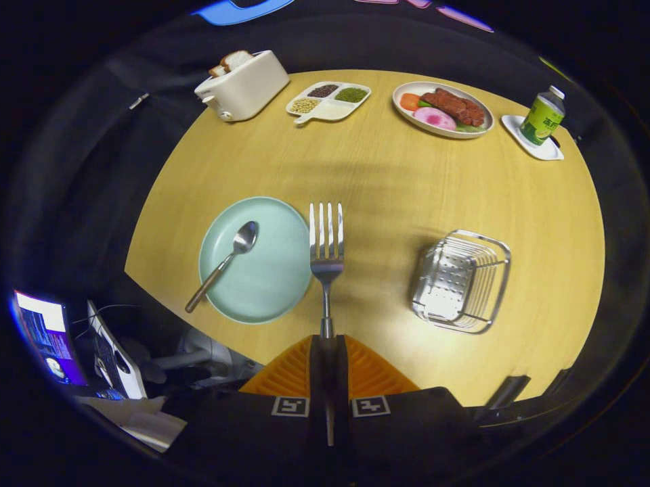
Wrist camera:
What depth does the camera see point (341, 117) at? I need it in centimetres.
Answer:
About 35.0 centimetres
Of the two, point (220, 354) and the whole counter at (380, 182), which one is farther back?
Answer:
Point (220, 354)
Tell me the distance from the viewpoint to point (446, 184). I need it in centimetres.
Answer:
About 28.3 centimetres
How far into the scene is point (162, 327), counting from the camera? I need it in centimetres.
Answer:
About 95.7 centimetres
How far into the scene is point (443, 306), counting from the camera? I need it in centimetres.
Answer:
About 24.0 centimetres
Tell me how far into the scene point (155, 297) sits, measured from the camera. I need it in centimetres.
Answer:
About 38.2 centimetres
